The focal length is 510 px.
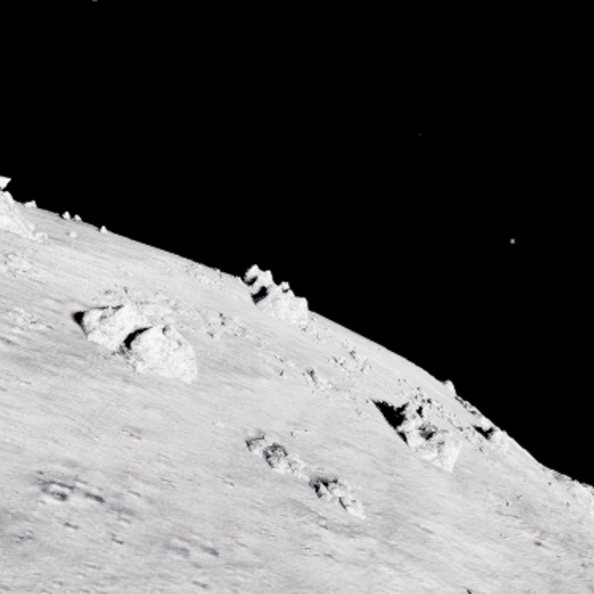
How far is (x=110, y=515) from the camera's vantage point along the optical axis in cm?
1515

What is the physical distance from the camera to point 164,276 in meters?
48.4

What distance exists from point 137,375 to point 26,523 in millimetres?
13920

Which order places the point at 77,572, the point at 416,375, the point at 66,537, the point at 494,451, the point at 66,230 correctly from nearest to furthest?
the point at 77,572, the point at 66,537, the point at 66,230, the point at 494,451, the point at 416,375

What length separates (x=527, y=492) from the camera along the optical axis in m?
49.8

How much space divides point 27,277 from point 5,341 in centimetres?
1094

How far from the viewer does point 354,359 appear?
56.9 meters

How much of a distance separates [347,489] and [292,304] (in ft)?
110

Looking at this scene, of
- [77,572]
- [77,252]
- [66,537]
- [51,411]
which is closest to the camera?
[77,572]

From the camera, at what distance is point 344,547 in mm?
20973

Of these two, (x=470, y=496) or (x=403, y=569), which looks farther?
(x=470, y=496)

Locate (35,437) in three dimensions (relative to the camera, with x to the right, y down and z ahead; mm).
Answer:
(-9165, 4969, 17219)

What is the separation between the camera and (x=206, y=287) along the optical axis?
51751 mm

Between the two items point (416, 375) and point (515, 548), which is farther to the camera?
point (416, 375)

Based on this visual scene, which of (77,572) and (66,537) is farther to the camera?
(66,537)

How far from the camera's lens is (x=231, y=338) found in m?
41.5

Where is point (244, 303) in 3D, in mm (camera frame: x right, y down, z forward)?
(-5597, 908, 53495)

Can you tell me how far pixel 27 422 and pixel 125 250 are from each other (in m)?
34.3

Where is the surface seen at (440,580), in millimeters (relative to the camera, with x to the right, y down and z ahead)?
(6515, 13007, 22619)

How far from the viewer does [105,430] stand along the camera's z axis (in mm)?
19994

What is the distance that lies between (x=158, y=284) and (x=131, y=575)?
34086 mm

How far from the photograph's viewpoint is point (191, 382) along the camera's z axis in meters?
29.6

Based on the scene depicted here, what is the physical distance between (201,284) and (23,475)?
122ft
